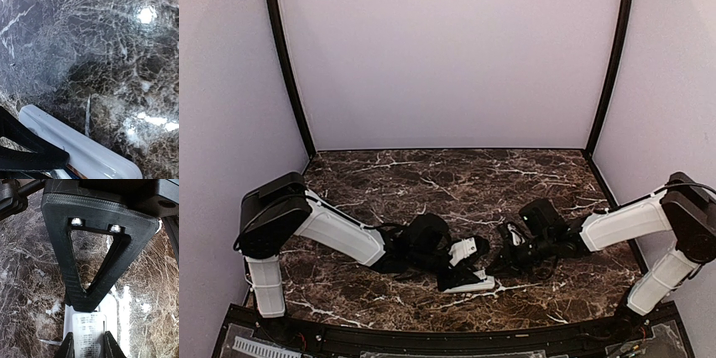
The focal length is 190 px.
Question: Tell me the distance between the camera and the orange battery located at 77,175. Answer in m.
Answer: 0.105 m.

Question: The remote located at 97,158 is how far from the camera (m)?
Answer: That's 0.101 m.

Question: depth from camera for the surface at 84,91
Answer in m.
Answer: Its depth is about 0.122 m.

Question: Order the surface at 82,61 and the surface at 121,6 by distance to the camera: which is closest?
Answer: It looks like the surface at 121,6 is nearer.

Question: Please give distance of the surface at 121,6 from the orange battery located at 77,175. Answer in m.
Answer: Straight line: 0.098 m.

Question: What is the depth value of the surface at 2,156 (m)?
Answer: Maybe 0.092 m.

